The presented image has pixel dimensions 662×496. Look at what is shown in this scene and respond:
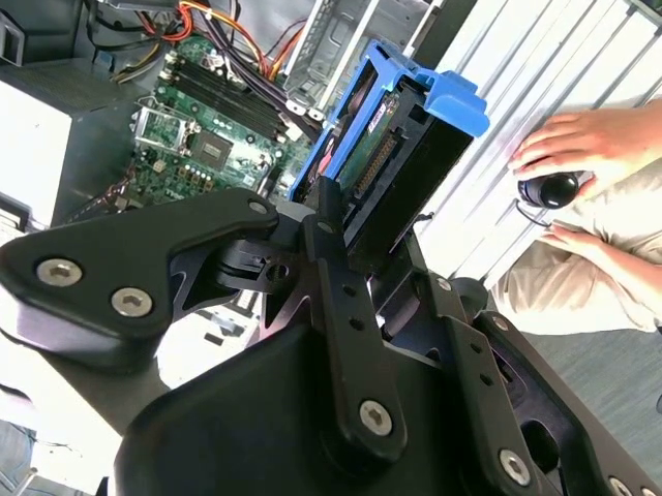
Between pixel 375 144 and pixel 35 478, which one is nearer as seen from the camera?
pixel 375 144

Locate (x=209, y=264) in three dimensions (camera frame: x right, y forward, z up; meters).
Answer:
(-0.030, 0.102, -0.005)

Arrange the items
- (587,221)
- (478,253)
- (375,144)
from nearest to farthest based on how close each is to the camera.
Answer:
(375,144), (478,253), (587,221)

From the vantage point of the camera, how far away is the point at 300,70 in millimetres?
403

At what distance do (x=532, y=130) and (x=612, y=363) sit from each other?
1.672m

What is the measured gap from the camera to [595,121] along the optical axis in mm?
452

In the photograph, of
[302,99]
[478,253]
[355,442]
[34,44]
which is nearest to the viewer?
[355,442]

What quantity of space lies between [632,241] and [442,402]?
829 millimetres

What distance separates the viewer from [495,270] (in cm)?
58.5

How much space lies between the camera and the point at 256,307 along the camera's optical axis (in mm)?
520

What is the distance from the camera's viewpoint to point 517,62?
454mm

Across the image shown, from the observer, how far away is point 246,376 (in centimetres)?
6.8

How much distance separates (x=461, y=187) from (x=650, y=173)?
383mm

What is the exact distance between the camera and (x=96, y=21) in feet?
1.529

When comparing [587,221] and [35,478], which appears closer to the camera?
[587,221]

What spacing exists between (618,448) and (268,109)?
46.6cm

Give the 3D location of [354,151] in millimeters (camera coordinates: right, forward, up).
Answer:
(9, 154, 36)

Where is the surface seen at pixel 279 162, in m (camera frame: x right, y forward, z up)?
(-0.063, 0.517, 0.105)

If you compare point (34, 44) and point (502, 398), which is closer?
point (502, 398)

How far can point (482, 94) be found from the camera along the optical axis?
472mm

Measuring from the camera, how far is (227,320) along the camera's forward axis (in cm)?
47.5

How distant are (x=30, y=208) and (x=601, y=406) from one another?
222.9cm

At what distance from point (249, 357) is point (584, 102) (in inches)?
21.10
